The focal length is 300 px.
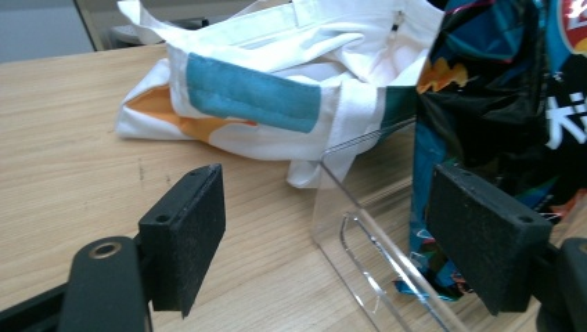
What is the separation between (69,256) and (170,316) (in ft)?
0.283

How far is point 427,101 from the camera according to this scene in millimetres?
168

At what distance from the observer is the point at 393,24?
37.0 cm

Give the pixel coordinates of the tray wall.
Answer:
(359, 228)

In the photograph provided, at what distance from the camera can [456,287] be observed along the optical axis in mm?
176

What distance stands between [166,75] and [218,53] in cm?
7.3

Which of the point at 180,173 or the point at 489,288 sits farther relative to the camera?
the point at 180,173

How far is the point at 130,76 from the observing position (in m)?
0.380

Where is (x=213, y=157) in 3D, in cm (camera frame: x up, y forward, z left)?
(0.8, 27.8, 7.3)

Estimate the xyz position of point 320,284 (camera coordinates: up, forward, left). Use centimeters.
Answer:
(-7.8, 19.5, -1.8)

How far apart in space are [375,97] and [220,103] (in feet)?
0.328

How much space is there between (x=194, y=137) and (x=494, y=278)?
0.253 metres

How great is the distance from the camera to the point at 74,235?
8.33 inches

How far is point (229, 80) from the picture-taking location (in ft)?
0.634

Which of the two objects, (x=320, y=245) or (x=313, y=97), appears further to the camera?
(x=320, y=245)

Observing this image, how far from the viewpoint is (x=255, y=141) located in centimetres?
23.7

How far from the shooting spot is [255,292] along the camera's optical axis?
0.189 metres

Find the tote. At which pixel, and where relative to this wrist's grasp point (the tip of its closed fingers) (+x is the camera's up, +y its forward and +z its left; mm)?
(277, 89), offset (55, 77, 20)
